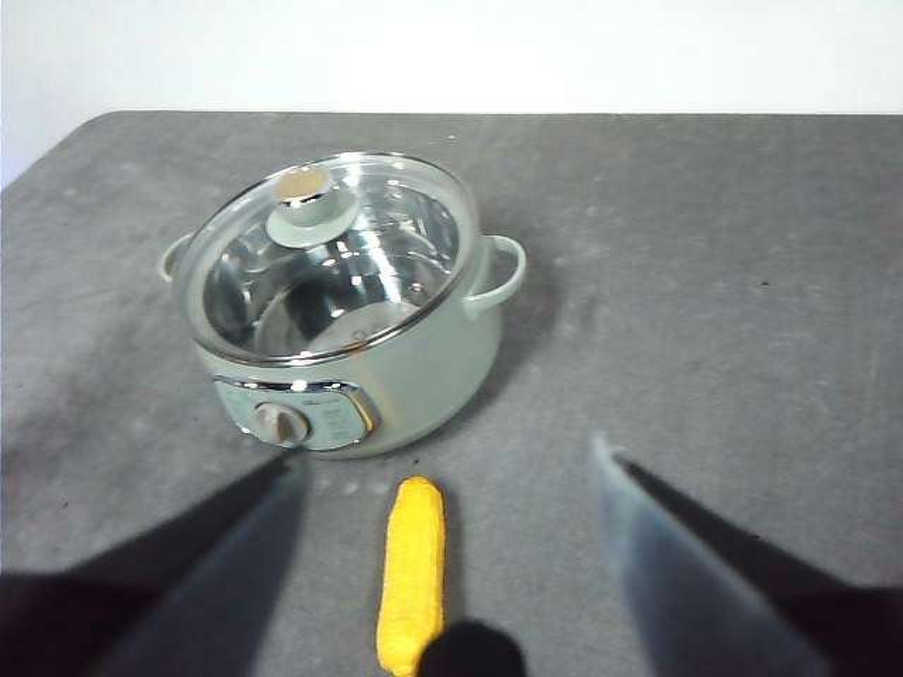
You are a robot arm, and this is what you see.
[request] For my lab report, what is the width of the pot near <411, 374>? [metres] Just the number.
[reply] 0.226
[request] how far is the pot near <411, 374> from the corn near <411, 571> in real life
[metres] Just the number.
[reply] 0.129
